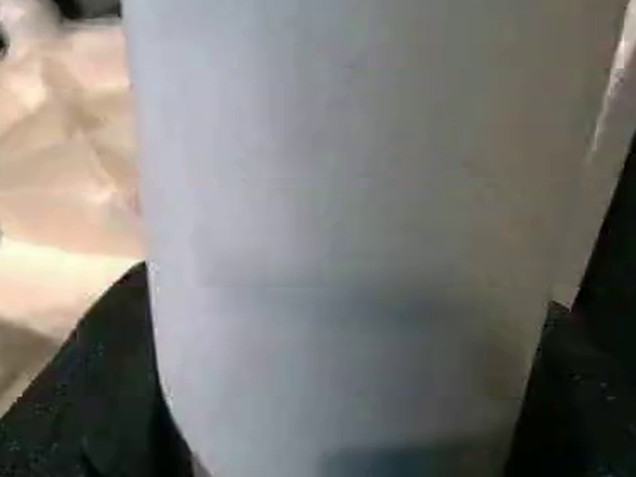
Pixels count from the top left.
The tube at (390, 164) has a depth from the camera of 0.052 m.
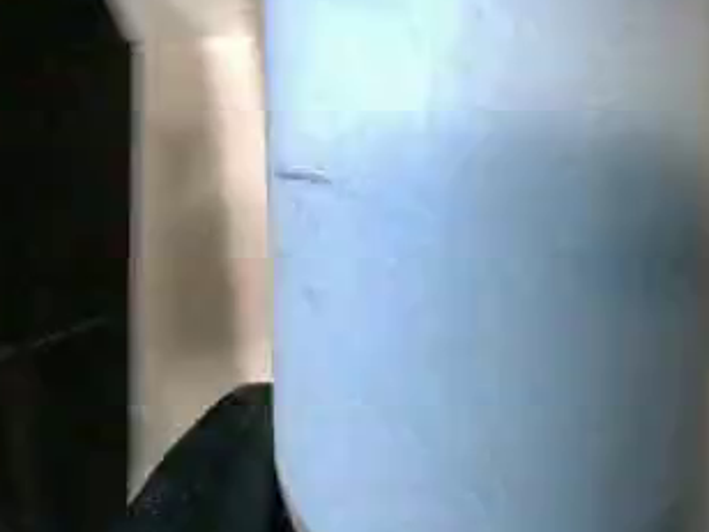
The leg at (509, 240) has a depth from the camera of 0.067 m.
